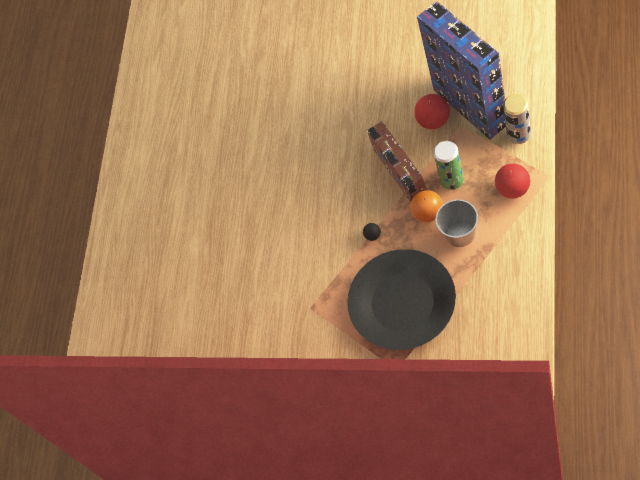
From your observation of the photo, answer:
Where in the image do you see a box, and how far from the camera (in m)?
[463,69], 2.552 m

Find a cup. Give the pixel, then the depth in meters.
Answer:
[457, 222], 2.655 meters

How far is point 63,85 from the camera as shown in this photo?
4001 mm

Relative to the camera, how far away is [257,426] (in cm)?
240.9

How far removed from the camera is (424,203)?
2.623 m

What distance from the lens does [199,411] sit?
2.349 meters

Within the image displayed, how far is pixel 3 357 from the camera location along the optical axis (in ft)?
7.215

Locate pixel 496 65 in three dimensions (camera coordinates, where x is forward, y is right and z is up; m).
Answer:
(2.516, 0.366, 0.362)

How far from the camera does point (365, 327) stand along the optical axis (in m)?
2.580

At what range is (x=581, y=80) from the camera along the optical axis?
3.605 m

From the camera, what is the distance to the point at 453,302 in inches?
100.63

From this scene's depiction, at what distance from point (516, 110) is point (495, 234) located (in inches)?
10.63

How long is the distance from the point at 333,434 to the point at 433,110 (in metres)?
0.773

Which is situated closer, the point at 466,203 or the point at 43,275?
the point at 466,203

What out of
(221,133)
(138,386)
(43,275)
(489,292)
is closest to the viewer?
(138,386)

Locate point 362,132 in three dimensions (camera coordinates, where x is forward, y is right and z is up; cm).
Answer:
(281.0, 9.8, 24.9)

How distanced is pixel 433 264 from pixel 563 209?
3.124 feet

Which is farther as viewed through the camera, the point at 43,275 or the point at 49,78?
the point at 49,78

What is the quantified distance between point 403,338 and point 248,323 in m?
0.349
